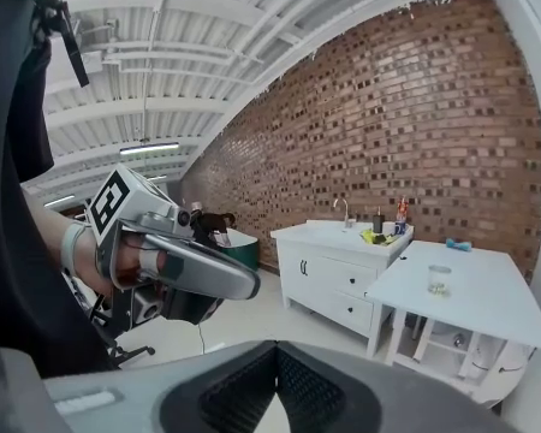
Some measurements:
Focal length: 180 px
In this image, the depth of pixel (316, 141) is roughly 1.6m.
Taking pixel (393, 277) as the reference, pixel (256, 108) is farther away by 1.7m.
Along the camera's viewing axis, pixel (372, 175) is 1.3m out.
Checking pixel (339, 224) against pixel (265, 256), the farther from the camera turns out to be pixel (265, 256).
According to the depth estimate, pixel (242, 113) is 2.6m from the camera.
